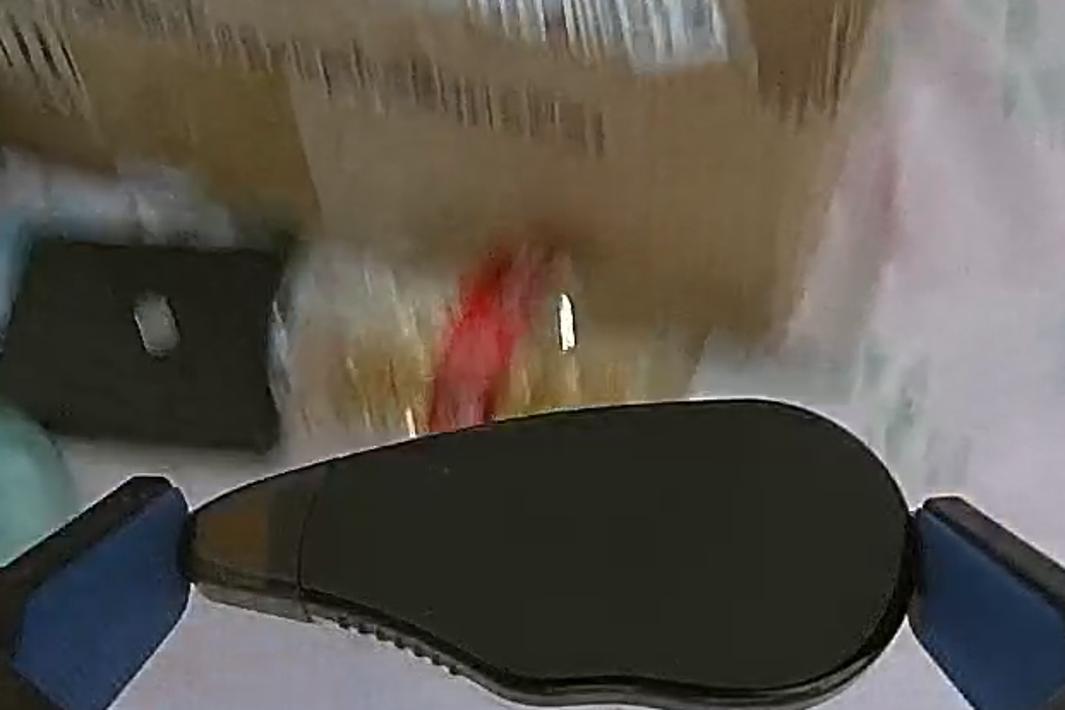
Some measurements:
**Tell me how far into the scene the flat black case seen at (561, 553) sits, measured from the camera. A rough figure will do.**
5 inches

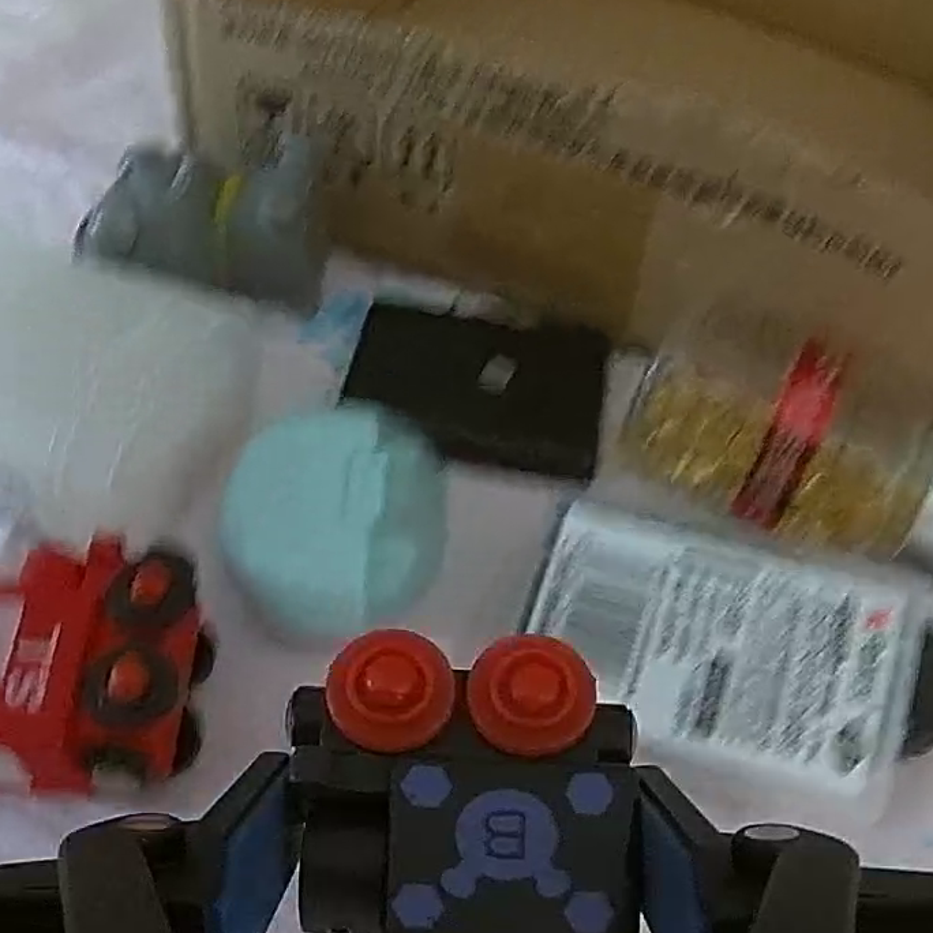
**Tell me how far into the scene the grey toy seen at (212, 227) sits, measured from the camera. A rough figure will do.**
10 inches

